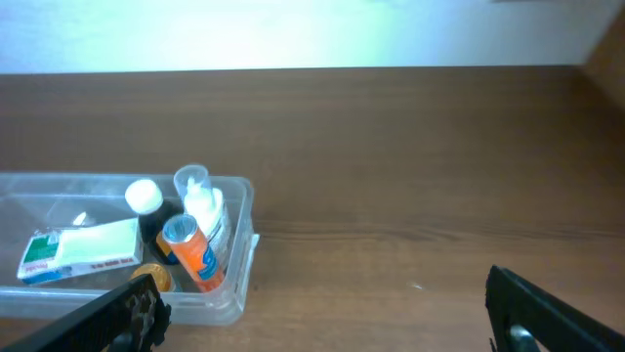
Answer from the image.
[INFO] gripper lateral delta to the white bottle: 10 centimeters to the left
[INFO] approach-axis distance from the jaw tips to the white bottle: 18 centimeters
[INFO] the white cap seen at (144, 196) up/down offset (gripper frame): 7 centimeters down
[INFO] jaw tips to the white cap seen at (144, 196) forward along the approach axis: 20 centimeters
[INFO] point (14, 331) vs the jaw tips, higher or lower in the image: lower
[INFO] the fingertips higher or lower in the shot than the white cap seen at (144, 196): lower
